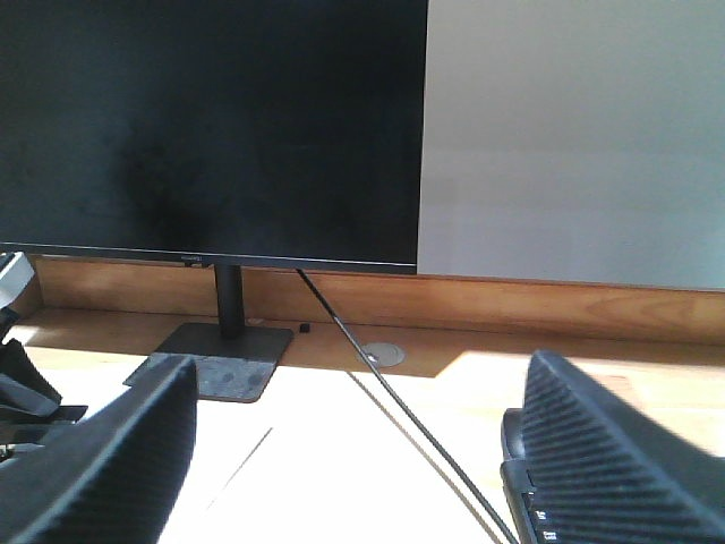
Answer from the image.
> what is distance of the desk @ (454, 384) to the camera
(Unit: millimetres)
702 millimeters
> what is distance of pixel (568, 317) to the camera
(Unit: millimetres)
817 millimeters
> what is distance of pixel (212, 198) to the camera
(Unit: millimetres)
641 millimeters
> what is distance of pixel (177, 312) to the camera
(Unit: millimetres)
885 millimeters
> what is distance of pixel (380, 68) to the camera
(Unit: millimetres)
574 millimeters
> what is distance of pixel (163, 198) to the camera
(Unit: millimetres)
649 millimeters
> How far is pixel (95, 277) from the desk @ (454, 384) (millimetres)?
579 millimeters
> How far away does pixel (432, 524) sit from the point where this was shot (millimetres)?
498 millimeters
